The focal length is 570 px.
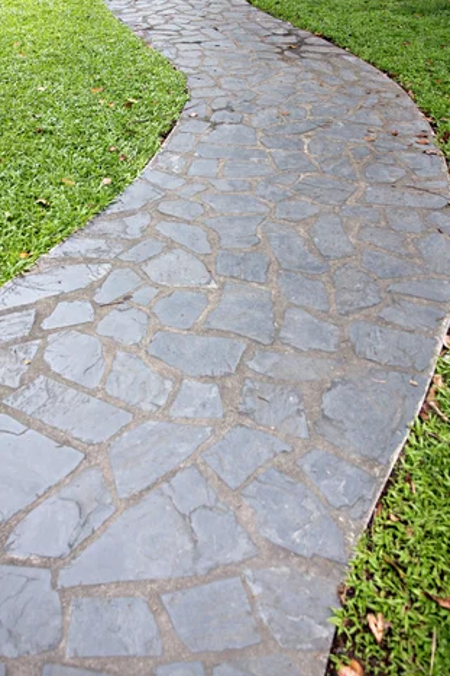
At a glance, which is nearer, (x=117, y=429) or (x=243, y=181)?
(x=117, y=429)

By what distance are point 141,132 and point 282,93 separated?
1.59 m

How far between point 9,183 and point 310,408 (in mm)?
2811

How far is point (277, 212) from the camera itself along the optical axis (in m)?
3.84

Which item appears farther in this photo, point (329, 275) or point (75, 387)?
point (329, 275)

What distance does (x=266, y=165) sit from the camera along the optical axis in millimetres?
4346

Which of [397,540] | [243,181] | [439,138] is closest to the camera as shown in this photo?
[397,540]

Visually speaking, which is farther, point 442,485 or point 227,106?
point 227,106

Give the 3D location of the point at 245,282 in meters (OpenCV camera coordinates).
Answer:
(0.11, -0.31, 3.25)

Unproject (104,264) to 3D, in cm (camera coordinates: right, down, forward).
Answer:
(-71, -44, 336)

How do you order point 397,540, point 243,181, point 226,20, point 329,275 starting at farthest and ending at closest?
1. point 226,20
2. point 243,181
3. point 329,275
4. point 397,540

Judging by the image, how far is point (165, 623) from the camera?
74.4 inches

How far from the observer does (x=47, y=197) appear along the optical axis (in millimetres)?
3904

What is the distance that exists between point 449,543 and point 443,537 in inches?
1.0

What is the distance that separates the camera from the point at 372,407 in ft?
8.58

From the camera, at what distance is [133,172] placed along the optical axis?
166 inches

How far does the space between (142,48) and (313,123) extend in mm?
2756

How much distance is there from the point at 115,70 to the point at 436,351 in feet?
15.4

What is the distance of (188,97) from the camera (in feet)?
17.6

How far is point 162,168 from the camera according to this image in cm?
429

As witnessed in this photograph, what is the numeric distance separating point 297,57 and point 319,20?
157 cm

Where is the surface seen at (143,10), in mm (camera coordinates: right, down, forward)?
(-1150, -4643, 7895)

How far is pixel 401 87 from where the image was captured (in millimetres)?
5793
